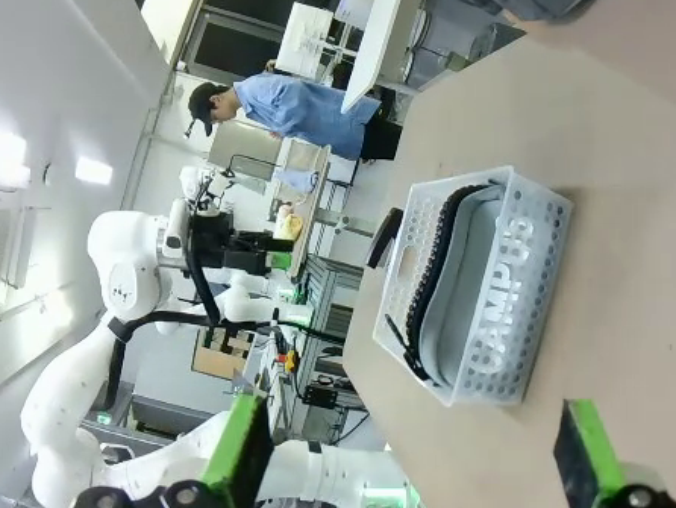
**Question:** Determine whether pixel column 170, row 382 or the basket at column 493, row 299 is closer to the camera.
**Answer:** the basket at column 493, row 299

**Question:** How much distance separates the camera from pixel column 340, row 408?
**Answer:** 257 centimeters

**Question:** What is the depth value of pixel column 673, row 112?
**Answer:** 34 centimeters

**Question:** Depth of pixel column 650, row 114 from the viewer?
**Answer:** 37 centimeters

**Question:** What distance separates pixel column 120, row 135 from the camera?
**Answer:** 481 centimeters

